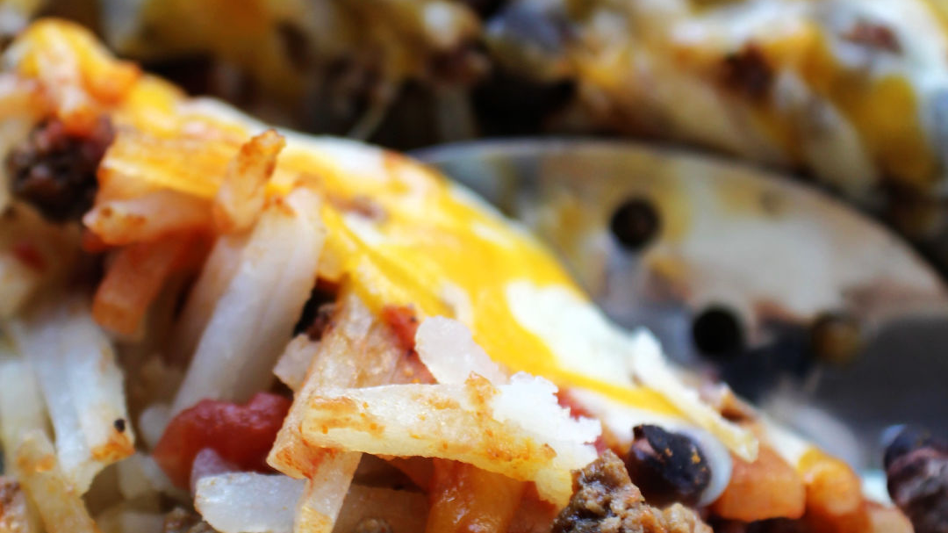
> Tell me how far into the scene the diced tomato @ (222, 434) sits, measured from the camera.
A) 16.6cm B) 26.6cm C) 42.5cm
A
